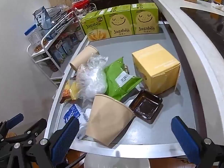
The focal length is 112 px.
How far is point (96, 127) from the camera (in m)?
0.19
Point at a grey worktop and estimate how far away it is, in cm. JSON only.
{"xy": [168, 125], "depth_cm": 21.3}
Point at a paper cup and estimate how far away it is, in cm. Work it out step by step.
Location: (110, 119)
Endpoints: (90, 111), (123, 129)
Size in pixels = sqrt((123 - 90)^2 + (129 - 111)^2) = 38 px
Real size ≈ 7.3 cm
Depth = focal length * real size / size in pixels = 112 * 7.3 / 38 = 21.5 cm
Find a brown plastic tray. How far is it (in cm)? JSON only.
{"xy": [146, 106], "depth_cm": 23.2}
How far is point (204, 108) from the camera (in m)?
0.14
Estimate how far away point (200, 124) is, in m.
0.19
